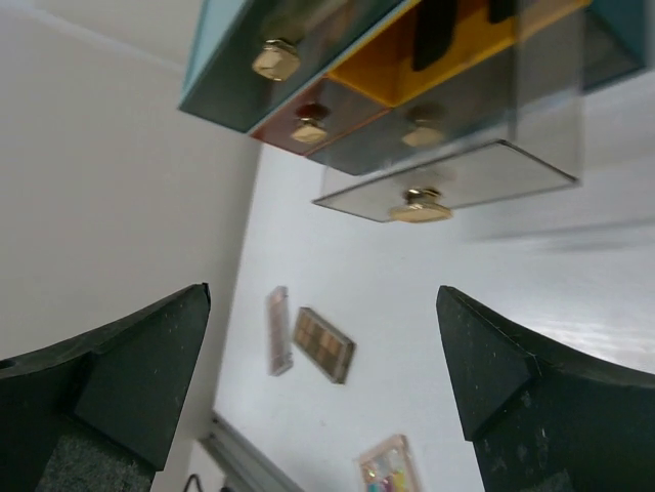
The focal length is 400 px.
### Trimming the image from the bottom edge upward, which of the gold knob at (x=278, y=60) or the pink-brown eyeshadow palette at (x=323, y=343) stays visible longer?
the gold knob

### Which of the pink-brown eyeshadow palette or the gold knob could the wrist camera touch with a shorter straight move?
the gold knob

### A caption banner slides in from one edge of the photo. From which edge, top or bottom, must it come to cover the gold knob before the pink-brown eyeshadow palette?
top

